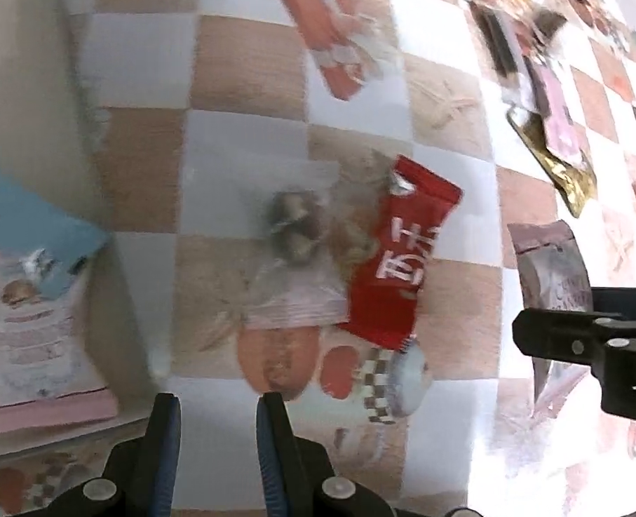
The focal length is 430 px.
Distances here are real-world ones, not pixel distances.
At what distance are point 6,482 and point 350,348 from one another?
9.72 inches

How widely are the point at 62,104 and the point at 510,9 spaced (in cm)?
47.1

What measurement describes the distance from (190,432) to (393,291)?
6.34 inches

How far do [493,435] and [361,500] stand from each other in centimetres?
29.7

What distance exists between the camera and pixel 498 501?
30.6cm

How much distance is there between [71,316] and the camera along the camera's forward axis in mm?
210

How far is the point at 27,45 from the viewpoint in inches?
9.45

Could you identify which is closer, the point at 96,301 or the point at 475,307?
the point at 96,301

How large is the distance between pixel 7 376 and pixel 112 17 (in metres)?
0.275

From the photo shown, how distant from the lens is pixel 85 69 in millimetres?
262

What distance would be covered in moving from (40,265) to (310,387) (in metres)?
0.186

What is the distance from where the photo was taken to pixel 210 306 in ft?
0.868

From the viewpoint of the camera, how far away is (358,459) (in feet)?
0.905

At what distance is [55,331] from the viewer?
0.204 meters

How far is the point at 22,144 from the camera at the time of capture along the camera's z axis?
0.753ft

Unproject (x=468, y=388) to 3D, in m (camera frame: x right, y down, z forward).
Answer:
(0.121, 0.096, 0.313)

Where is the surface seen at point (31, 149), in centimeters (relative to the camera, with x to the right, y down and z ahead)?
(-18.2, -7.7, 23.1)

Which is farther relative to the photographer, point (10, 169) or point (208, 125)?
point (208, 125)

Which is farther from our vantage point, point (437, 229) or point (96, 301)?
point (437, 229)

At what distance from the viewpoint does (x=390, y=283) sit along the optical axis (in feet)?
0.949

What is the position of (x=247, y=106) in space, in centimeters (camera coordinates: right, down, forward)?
(-4.6, -10.9, 29.3)
